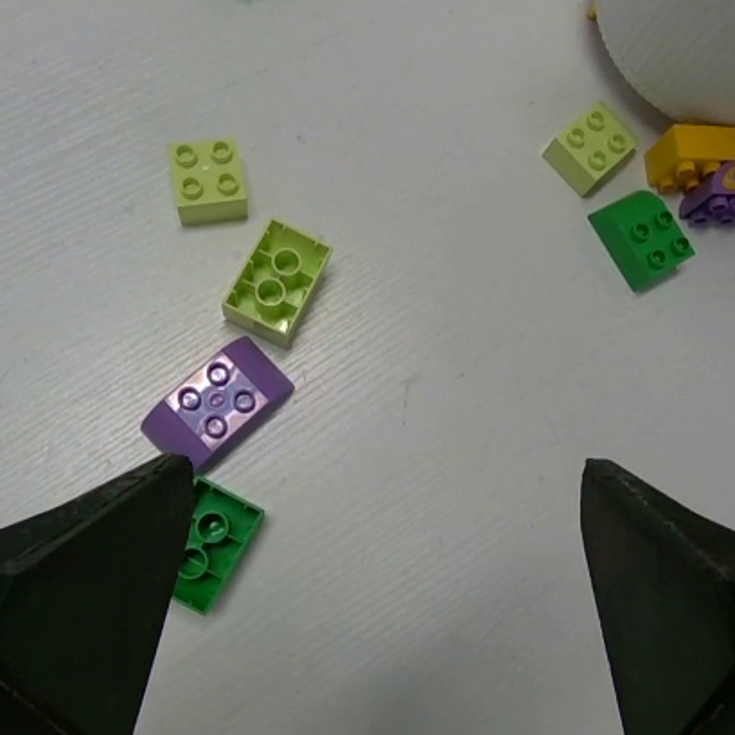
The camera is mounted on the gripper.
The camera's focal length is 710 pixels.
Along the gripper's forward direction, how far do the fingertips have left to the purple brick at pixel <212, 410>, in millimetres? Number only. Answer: 101
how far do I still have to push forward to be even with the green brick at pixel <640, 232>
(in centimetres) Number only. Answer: 21
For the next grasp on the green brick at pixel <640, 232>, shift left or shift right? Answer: right
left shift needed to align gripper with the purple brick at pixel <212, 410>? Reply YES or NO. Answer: YES
